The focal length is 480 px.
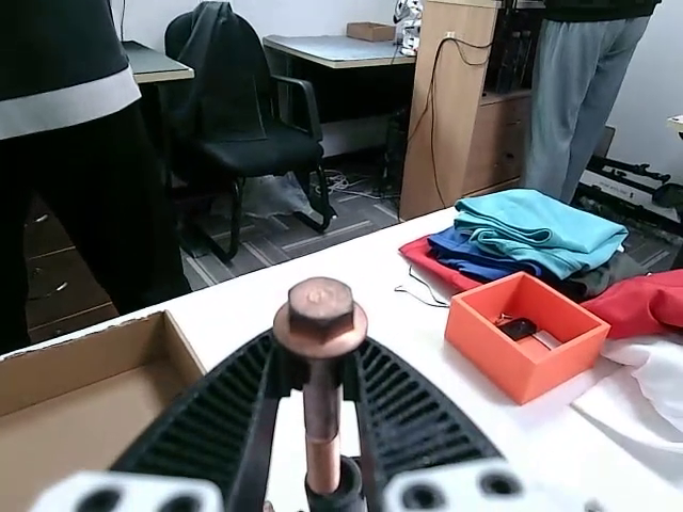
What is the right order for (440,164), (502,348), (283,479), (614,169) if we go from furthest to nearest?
(614,169)
(440,164)
(502,348)
(283,479)

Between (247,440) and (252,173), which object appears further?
(252,173)

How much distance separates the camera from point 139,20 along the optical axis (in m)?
1.661

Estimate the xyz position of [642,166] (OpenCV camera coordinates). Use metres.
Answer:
(1.449, -0.428, 2.331)

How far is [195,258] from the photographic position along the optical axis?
1805 millimetres

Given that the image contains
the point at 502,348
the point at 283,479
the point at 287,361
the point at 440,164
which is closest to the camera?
the point at 287,361

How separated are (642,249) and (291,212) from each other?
1.532m

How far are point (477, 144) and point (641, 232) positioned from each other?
3.296 ft

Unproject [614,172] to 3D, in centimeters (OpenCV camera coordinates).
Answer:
(136.9, -42.0, 243.9)

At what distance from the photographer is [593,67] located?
4.845ft

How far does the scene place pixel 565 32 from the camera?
4.610 feet

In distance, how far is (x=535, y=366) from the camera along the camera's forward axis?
391 mm

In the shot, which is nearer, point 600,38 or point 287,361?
point 287,361

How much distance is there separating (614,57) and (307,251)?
1.226 metres

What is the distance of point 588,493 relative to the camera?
1.126ft

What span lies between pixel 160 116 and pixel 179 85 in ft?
0.437

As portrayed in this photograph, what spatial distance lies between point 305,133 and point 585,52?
991 millimetres

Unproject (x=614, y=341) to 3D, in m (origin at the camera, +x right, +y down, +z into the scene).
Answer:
(0.250, 0.079, 0.445)

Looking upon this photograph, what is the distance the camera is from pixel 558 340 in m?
0.476

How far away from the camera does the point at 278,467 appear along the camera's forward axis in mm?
350

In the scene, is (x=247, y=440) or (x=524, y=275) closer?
(x=247, y=440)

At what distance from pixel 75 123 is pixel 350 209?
1610 mm

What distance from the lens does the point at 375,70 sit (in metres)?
2.405
